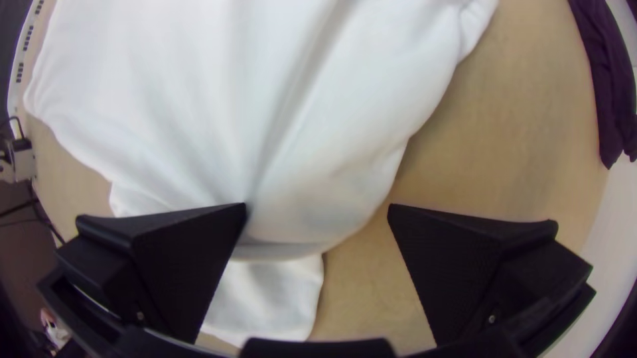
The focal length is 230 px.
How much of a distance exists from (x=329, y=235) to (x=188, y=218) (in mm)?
75

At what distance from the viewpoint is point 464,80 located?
115 mm

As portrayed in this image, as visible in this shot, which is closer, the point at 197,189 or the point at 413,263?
the point at 413,263

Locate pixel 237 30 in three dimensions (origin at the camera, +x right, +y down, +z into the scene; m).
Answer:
(-0.048, -0.071, 0.114)

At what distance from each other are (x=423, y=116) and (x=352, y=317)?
0.155 m

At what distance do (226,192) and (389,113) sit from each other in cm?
9.3

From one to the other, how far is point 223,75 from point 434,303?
5.91 inches

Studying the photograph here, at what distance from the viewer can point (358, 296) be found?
0.139m

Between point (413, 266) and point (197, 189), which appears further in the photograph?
point (197, 189)

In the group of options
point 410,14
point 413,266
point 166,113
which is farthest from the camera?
point 166,113

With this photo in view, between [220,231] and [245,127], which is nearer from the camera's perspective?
[220,231]

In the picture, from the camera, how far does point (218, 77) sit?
11.8 centimetres

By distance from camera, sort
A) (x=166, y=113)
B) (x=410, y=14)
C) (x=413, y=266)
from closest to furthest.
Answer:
(x=413, y=266)
(x=410, y=14)
(x=166, y=113)

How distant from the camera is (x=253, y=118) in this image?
0.359ft

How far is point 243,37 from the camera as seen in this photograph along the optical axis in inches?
4.50

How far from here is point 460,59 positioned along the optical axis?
4.29 inches

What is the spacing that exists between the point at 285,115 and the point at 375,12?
73mm

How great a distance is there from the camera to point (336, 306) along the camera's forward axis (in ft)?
0.464

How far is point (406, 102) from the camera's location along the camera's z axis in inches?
4.08

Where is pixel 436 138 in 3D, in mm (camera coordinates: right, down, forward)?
(69, -8, 121)

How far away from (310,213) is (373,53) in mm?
86

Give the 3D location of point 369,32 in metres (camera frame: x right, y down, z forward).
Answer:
(0.026, -0.061, 0.104)

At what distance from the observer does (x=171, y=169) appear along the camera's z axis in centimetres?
11.3
